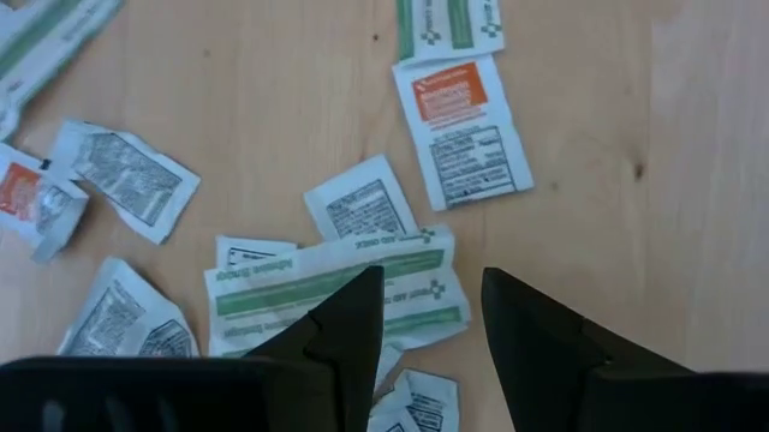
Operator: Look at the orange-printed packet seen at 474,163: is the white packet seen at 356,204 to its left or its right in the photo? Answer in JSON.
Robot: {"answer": "left"}
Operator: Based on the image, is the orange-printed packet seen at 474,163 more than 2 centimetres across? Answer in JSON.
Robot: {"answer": true}
